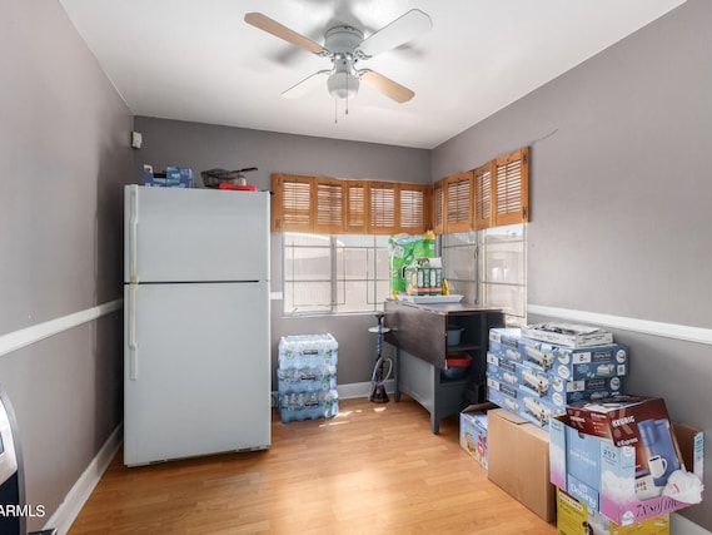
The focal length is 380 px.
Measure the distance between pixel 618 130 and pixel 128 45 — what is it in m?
2.70

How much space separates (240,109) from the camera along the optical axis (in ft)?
9.69

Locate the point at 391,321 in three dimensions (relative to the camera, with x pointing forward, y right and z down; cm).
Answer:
(345, 32, 49)

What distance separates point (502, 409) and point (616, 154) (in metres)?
1.60

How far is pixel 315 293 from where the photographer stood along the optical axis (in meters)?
3.61

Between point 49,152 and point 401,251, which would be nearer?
point 49,152

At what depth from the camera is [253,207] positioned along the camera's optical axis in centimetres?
251

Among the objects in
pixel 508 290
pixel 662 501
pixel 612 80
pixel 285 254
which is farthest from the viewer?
pixel 285 254

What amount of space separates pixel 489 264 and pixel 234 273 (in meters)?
2.03

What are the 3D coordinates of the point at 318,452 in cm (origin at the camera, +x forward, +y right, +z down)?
(254, -25, 124)

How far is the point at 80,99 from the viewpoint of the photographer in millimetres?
2015

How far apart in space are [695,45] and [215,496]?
3.20 meters

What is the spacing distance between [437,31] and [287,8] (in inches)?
30.3

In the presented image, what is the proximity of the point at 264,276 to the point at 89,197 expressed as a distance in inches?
42.4

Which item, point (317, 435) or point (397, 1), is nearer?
point (397, 1)

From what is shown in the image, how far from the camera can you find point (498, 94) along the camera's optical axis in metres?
2.68

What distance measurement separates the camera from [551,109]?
245cm

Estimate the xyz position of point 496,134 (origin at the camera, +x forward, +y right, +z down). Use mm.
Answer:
(2977, 1101, -1041)

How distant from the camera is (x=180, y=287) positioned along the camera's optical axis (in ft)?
7.81

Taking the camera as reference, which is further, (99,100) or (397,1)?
(99,100)

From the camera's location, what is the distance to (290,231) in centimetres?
347

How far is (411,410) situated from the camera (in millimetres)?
3245

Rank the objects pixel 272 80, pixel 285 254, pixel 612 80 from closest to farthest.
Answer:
pixel 612 80, pixel 272 80, pixel 285 254
